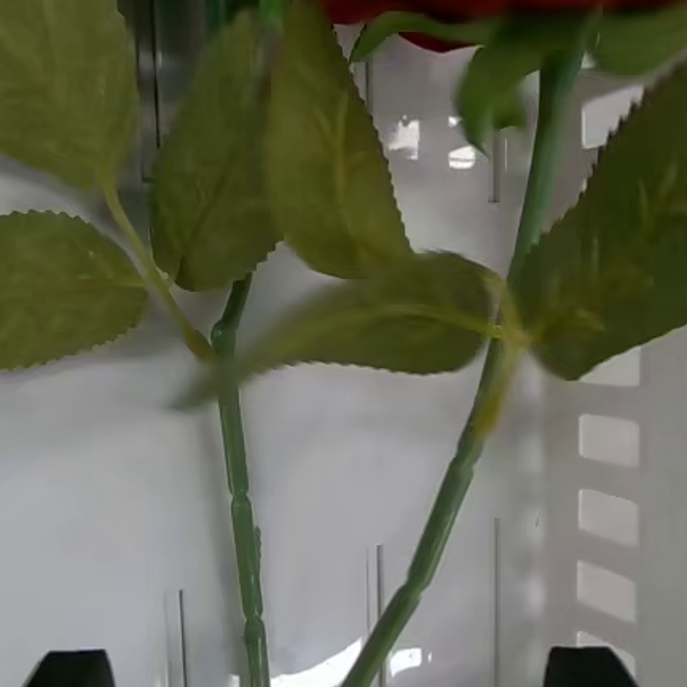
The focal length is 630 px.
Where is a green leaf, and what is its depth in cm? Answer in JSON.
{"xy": [34, 286], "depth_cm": 13.2}
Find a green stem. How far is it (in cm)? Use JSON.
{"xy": [394, 612], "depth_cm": 18.8}
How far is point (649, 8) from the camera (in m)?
0.138
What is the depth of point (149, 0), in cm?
15.4
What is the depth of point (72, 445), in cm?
15.1
